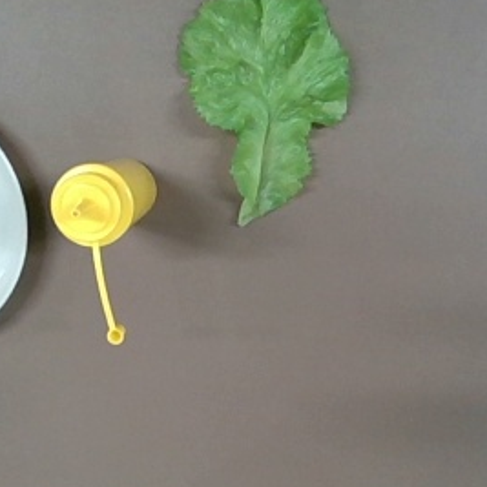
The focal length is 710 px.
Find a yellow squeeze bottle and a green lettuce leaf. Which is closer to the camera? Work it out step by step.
Yellow squeeze bottle: at (101, 199), depth ≈ 38.9 cm
Green lettuce leaf: at (263, 59), depth ≈ 49.9 cm
Compare the depths: 38.9 < 49.9
Answer: yellow squeeze bottle
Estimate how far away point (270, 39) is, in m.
0.496
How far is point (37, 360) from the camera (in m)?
0.570
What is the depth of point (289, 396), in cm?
57.1
